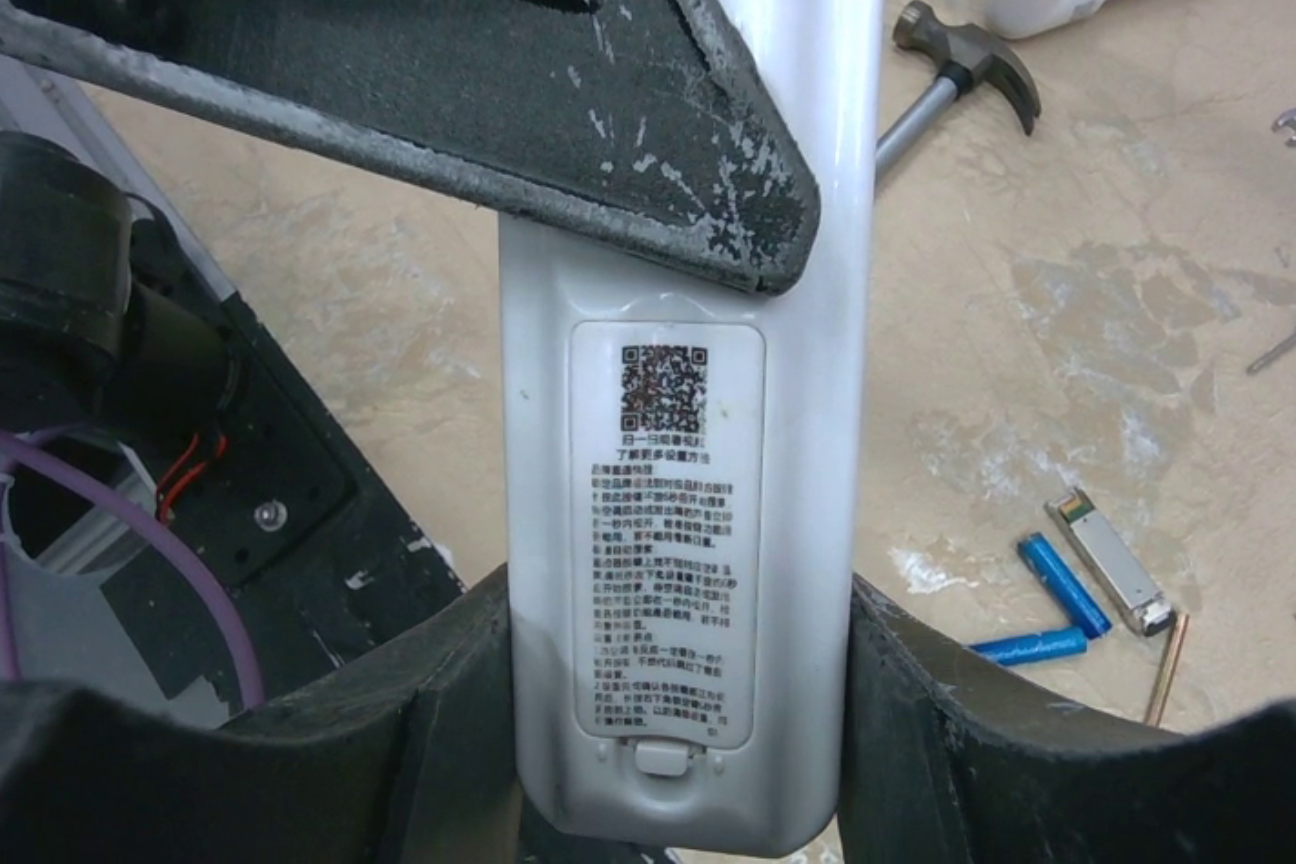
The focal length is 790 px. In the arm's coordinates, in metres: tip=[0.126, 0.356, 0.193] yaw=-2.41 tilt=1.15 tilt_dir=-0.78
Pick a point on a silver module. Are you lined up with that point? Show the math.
Silver module: pixel (1138, 599)
Going straight down, the gripper lands at: (679, 577)
Offset right in the image ≈ 0.143 m
Offset up in the image ≈ 0.014 m (measured parallel to the ground, though from here the point appears below the landing spot)
Image right, in the arm's axes = (cos(yaw), sin(yaw)) = (cos(-2.41), sin(-2.41)) = (-0.744, -0.668)
Image up, in the arm's axes = (-sin(yaw), cos(yaw)) = (0.668, -0.744)
Move = offset right × image right + offset up × image up = 0.143 × (-0.744, -0.668) + 0.014 × (0.668, -0.744) = (-0.097, -0.106) m
New position = tip + move = (0.126, 0.356) + (-0.097, -0.106) = (0.029, 0.250) m
Length of the move = √((-0.097)² + (-0.106)²) = 0.144 m
Lined up (within 0.02 m)? 0.144 ≥ 0.02, so no
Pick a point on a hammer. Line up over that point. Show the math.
Hammer: pixel (972, 55)
Going straight down, the gripper lands at: (679, 577)
Offset right in the image ≈ 0.111 m
Offset up in the image ≈ 0.254 m
Image right, in the arm's axes = (cos(yaw), sin(yaw)) = (cos(-2.41), sin(-2.41)) = (-0.744, -0.668)
Image up, in the arm's axes = (-sin(yaw), cos(yaw)) = (0.668, -0.744)
Move = offset right × image right + offset up × image up = 0.111 × (-0.744, -0.668) + 0.254 × (0.668, -0.744) = (0.087, -0.263) m
New position = tip + move = (0.126, 0.356) + (0.087, -0.263) = (0.213, 0.093) m
Length of the move = √(0.087² + (-0.263)²) = 0.277 m
Lined up before moving (within 0.02 m)? 0.277 ≥ 0.02, so no
